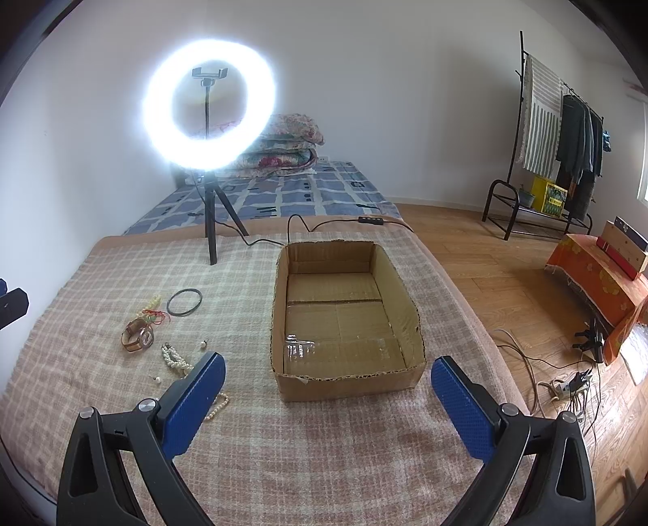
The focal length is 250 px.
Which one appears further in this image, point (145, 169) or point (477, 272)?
point (477, 272)

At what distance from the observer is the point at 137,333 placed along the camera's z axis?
323 mm

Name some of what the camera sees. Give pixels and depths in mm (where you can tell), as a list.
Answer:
- box (344, 316): 371 mm
- pearl necklace (174, 357)
- watch (137, 336): 318 mm

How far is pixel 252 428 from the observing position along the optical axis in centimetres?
23.1

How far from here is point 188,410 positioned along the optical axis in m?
0.069

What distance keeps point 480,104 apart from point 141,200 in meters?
2.277

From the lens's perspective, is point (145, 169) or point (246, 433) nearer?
point (246, 433)

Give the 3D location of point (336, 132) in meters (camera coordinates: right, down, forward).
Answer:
(0.071, -1.005, 1.463)

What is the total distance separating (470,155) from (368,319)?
192.8cm

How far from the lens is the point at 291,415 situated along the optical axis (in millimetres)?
248

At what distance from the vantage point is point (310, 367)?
0.977 feet

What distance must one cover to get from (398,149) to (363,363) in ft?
5.567

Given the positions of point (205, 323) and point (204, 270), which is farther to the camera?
point (204, 270)

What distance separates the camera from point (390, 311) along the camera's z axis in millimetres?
364

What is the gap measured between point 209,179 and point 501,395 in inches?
25.40

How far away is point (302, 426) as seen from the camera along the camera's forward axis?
23.9 cm

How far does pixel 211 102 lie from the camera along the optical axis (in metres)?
1.190

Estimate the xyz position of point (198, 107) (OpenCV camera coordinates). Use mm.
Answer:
(-815, -1110, 1150)
